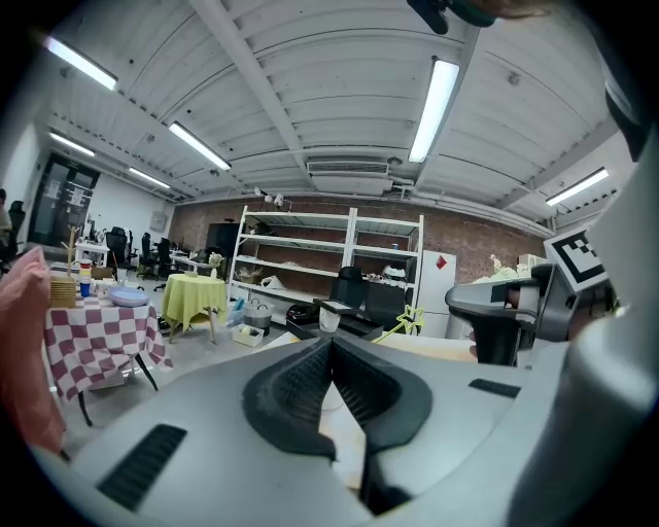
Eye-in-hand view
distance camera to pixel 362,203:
9 feet
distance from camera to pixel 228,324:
6 feet
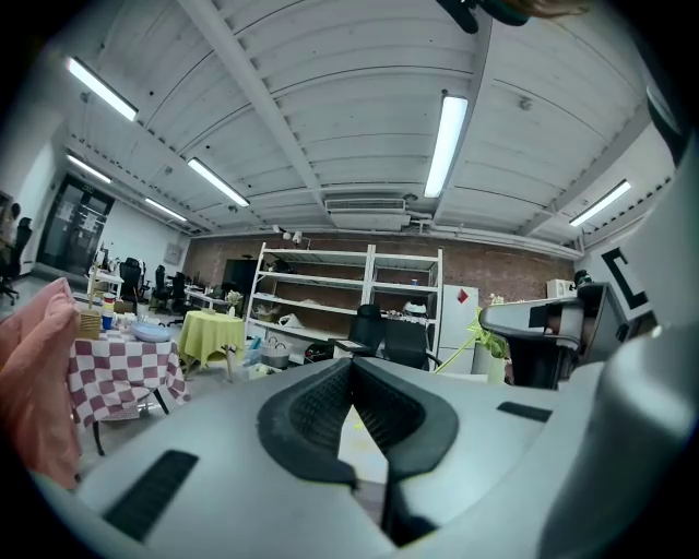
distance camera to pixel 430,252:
9 feet
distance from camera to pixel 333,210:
8 feet
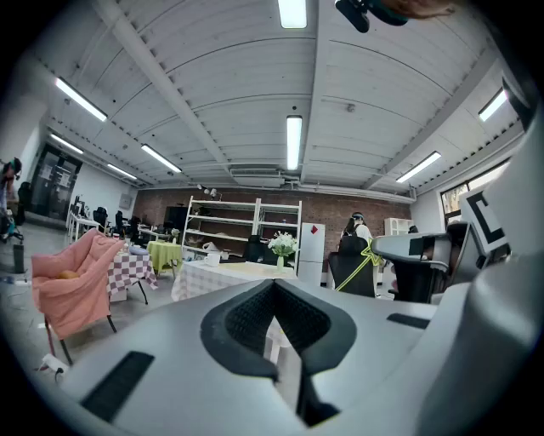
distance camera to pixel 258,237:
8 feet
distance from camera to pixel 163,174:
12 feet
